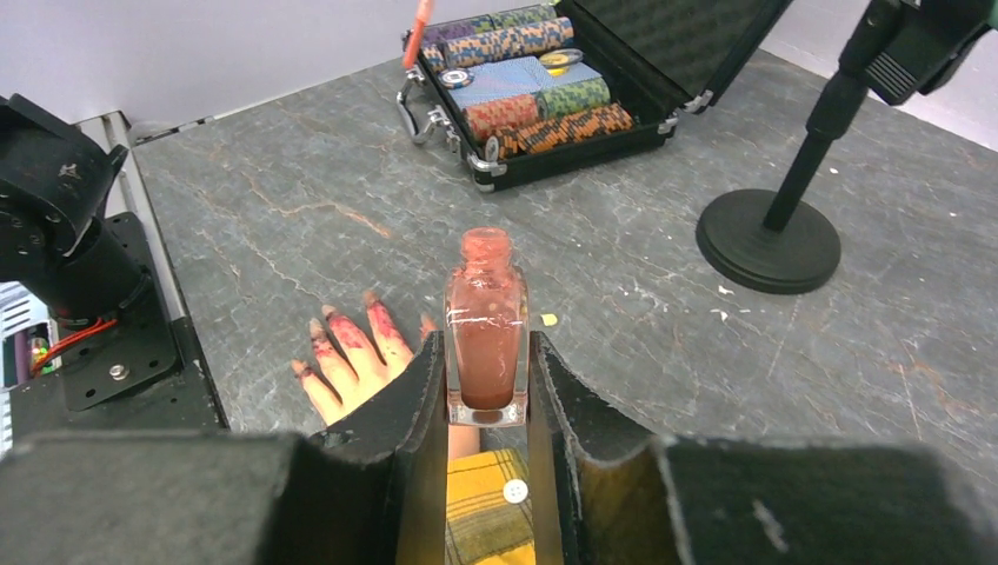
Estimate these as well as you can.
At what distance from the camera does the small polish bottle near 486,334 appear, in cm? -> The camera is 11.8 cm from the small polish bottle near 486,334.
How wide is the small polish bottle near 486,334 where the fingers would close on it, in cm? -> I'd estimate 1.9 cm.
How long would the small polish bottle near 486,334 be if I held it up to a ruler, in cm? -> I'd put the small polish bottle near 486,334 at 4.8 cm.
